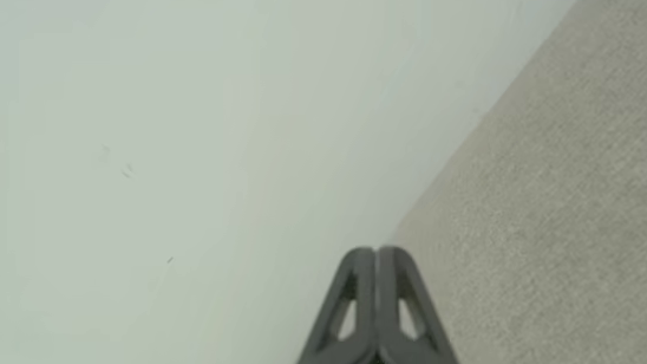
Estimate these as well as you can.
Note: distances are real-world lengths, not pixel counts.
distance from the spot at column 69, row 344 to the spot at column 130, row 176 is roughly 33.9cm
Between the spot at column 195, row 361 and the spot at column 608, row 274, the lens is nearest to the spot at column 608, row 274.
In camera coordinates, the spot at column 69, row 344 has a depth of 88.1cm.
